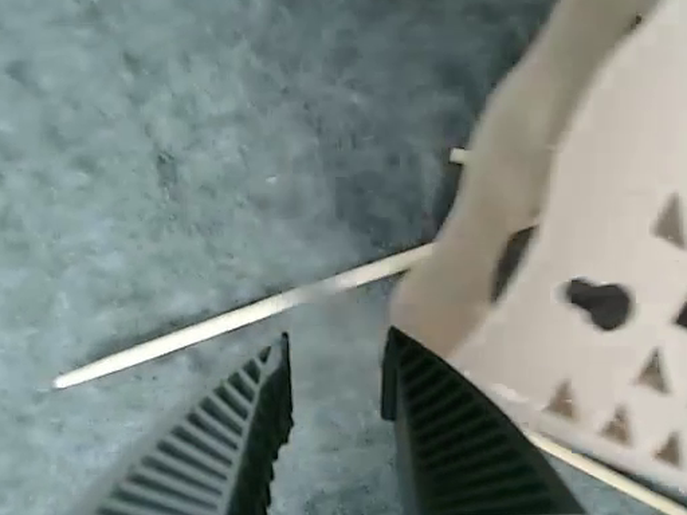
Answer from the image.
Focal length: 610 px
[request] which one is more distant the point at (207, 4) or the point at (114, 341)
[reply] the point at (114, 341)
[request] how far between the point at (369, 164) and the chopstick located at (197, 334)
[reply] 83 mm
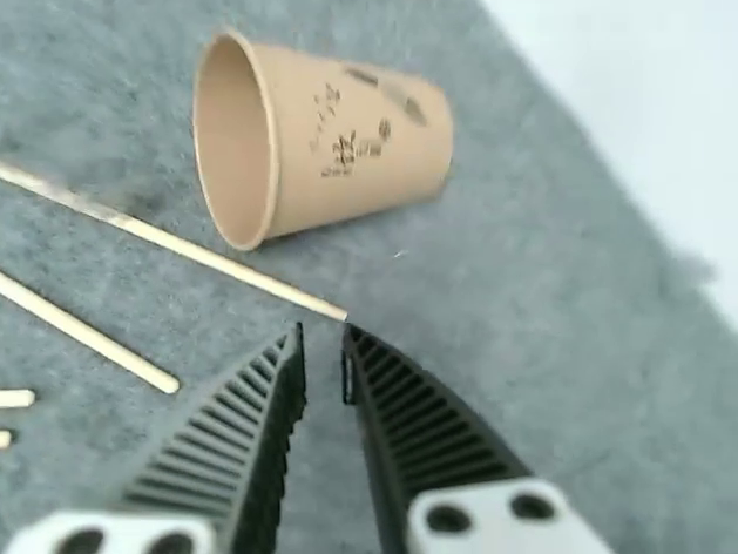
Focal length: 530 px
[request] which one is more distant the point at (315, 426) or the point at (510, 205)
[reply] the point at (510, 205)
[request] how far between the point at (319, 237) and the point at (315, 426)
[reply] 82 mm
